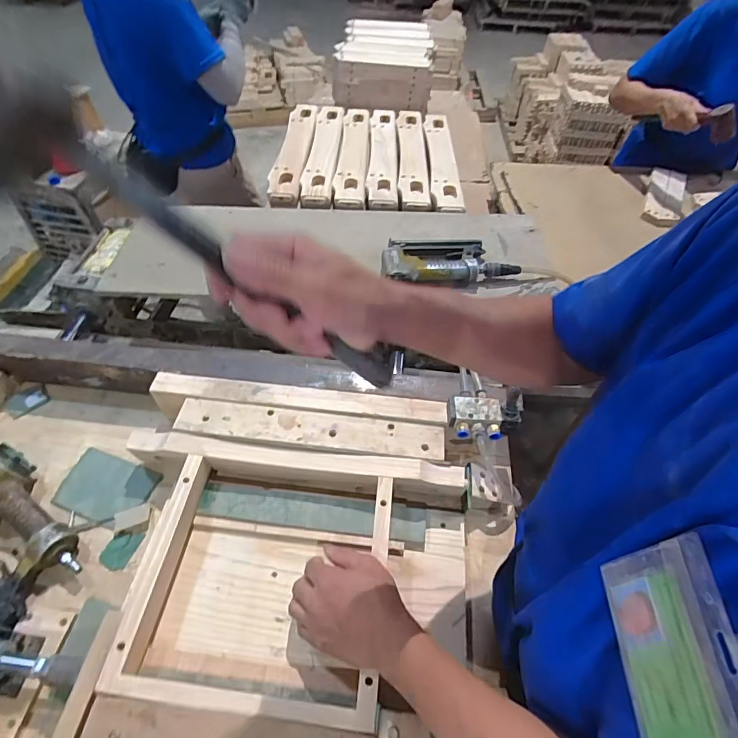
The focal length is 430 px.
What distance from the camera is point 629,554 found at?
25.9cm

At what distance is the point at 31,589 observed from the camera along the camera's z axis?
1.810 ft

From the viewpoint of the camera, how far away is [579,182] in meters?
1.255

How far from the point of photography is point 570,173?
1291 mm

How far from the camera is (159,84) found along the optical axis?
1.189m

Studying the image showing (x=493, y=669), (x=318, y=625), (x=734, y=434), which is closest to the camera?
(x=734, y=434)

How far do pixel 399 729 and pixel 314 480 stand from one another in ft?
1.030

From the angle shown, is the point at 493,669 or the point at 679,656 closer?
the point at 679,656

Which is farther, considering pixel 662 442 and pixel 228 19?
pixel 228 19

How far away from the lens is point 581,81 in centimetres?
201.6

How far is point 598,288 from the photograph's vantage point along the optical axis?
0.363 metres

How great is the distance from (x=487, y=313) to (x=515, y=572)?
0.266 metres

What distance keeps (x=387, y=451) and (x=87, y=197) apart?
1944mm

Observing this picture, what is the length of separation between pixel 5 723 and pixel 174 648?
18.3 centimetres

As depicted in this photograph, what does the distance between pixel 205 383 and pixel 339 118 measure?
93.9 centimetres

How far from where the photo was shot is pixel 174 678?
1.563 ft

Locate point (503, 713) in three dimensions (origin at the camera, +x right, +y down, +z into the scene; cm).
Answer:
(10.7, 27.5, 34.3)

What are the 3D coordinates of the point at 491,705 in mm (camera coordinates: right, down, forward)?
(100, 275, 350)

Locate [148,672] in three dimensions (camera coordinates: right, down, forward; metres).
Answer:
(-0.251, 0.345, 0.488)

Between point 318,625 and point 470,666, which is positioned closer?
point 318,625

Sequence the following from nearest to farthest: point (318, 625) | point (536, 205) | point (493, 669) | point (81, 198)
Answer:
point (318, 625)
point (493, 669)
point (536, 205)
point (81, 198)

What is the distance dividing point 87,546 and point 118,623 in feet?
0.545

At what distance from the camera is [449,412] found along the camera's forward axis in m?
0.658
